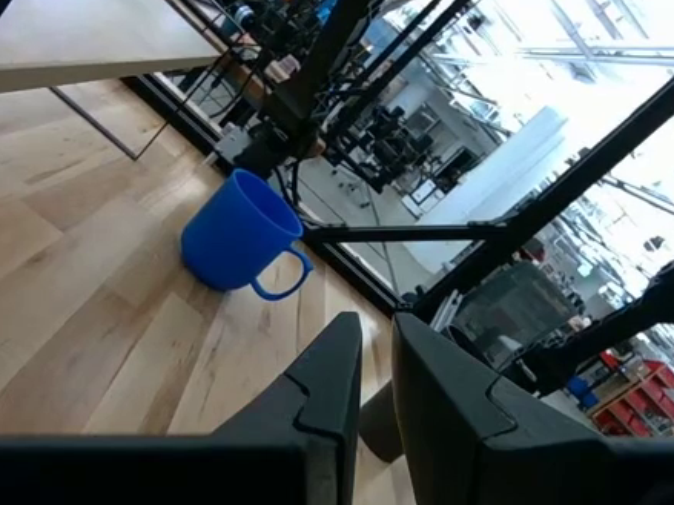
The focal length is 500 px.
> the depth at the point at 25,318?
0.294 m or so.
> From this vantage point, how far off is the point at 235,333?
I'd estimate 0.456 m.
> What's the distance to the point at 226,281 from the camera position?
About 0.474 m from the camera.
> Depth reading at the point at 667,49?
Around 3.744 m.
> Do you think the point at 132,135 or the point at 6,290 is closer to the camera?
Pretty sure it's the point at 6,290.
